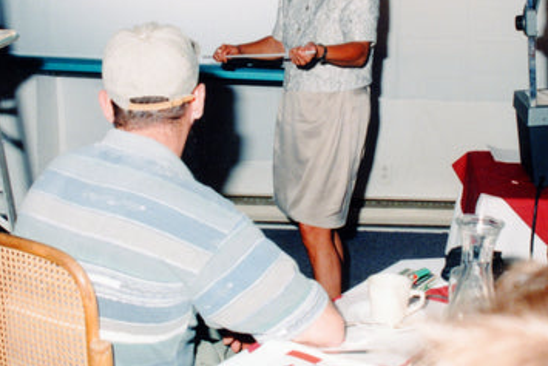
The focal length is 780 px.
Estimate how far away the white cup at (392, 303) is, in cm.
142.6
